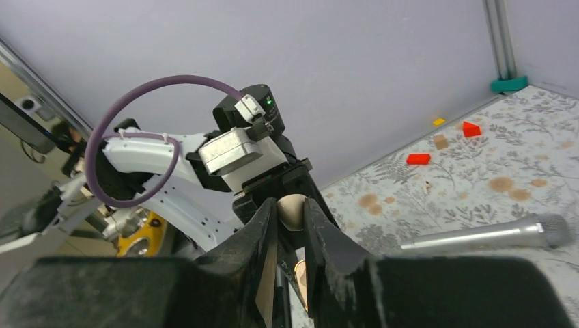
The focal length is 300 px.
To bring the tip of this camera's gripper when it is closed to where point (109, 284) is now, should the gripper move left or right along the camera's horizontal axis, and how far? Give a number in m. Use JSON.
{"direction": "left", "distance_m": 0.019}

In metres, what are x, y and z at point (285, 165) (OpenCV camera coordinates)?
(-0.007, -0.002, 0.275)

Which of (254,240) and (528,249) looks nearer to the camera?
(254,240)

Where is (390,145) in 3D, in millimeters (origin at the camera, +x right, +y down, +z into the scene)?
(292, -63, 874)

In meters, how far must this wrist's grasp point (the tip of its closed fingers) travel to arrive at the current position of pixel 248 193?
0.124

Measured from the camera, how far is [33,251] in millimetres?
587

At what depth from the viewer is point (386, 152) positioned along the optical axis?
0.857m

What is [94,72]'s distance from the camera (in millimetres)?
709

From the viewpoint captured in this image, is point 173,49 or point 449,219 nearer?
point 449,219

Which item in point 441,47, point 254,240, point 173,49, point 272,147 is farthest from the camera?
point 441,47

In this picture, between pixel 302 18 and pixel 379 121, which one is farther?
pixel 379 121

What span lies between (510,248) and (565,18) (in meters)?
0.461

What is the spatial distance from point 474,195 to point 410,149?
0.235 metres

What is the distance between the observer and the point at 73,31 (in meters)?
0.663

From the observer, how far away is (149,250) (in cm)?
94.8

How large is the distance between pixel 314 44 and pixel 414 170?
38.7 cm

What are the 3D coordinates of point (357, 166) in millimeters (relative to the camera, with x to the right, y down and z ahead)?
(198, -3, 899)

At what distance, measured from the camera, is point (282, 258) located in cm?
26.3

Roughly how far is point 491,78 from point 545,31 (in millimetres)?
190

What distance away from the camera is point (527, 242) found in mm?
426

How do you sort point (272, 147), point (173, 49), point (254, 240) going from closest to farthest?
1. point (254, 240)
2. point (272, 147)
3. point (173, 49)

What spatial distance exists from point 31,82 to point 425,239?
0.932 metres

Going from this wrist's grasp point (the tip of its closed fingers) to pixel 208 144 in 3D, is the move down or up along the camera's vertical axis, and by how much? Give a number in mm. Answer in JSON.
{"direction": "up", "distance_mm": 36}

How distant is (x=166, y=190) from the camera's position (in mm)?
546

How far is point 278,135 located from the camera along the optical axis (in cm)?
32.9

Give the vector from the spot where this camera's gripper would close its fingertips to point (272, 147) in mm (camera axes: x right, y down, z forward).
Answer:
(-17, -35, 113)

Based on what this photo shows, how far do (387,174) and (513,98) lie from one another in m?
0.355
